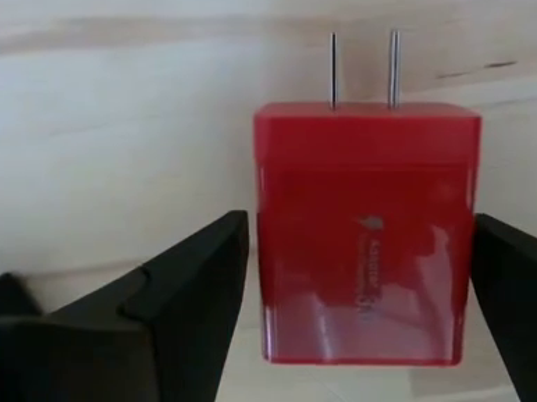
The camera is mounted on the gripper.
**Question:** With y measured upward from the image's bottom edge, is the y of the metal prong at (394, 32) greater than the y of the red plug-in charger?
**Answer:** Yes

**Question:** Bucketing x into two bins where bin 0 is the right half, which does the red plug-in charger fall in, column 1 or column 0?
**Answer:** Column 0

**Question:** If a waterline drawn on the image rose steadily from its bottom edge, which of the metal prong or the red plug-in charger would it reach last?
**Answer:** The metal prong

